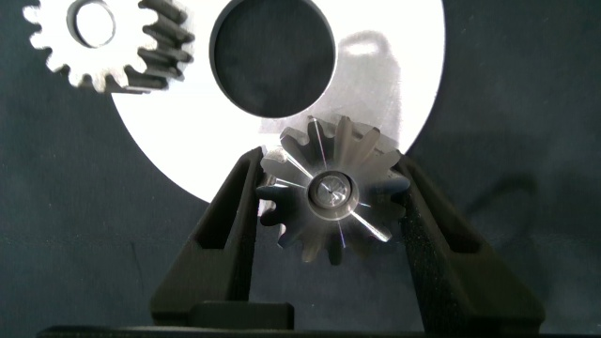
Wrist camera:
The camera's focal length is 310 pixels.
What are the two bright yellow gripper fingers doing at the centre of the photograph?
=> The gripper fingers are black rather than bright yellow, and they are positioned on either side of a toothed metal part.
How far off is the round silver plate @ 394,84 from the larger gear @ 331,192? Roughly is fine.
=> approx. 6 centimeters
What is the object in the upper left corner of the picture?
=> It is a metal gear with a round hole through its centre.
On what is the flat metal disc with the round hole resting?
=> The flat metal disc is resting on a dark surface.
nearer the camera? the spot at 359,42 or the spot at 6,214
=> the spot at 359,42
please estimate depth for the larger gear @ 331,192
Roughly is fine.
=> approx. 10 centimeters
